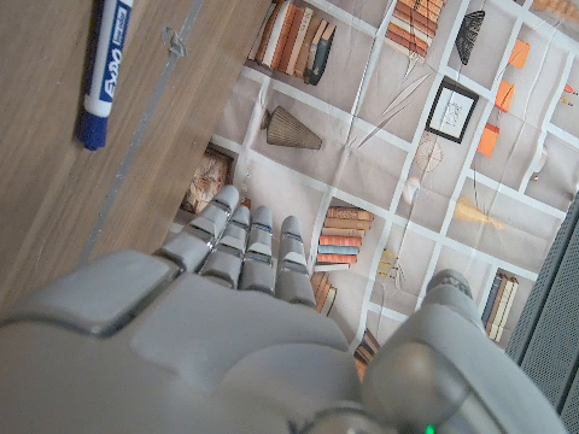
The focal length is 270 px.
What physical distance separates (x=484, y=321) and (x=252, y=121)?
723 millimetres

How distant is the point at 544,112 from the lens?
636mm

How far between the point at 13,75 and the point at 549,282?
1767mm

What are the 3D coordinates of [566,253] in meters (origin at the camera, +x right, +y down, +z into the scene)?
(1.263, 0.156, 1.188)

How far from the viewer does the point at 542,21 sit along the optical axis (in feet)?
2.036

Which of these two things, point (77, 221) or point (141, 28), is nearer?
point (141, 28)

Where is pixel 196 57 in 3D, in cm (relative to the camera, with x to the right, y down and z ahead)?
(-12.0, -18.9, 35.4)

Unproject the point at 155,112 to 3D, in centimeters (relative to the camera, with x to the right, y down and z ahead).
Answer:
(-15.5, -11.1, 31.7)

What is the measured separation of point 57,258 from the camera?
256 mm

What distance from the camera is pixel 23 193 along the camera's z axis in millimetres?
193

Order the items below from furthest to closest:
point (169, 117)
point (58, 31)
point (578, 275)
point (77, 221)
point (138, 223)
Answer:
point (578, 275) > point (138, 223) > point (169, 117) > point (77, 221) > point (58, 31)

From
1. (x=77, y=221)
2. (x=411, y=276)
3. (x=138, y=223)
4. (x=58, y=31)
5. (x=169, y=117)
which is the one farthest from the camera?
(x=411, y=276)

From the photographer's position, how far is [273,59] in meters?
0.569

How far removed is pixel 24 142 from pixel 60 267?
0.135 m

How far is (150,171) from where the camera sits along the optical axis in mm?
364

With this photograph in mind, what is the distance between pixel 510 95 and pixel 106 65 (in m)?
0.795

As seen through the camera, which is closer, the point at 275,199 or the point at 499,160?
the point at 275,199

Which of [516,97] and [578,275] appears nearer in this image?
[516,97]

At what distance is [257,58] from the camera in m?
0.568

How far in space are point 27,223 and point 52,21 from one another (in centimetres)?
13.2

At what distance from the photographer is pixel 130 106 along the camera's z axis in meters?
0.268

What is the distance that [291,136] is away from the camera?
586 millimetres
